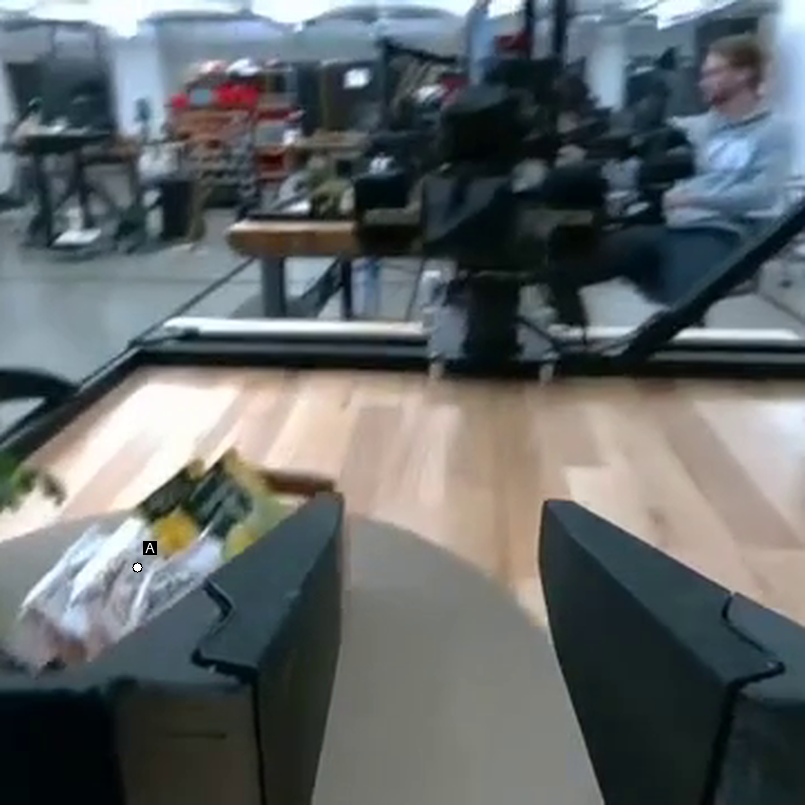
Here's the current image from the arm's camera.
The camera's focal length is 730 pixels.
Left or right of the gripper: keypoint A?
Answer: left
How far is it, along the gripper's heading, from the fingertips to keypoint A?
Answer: about 0.149 m
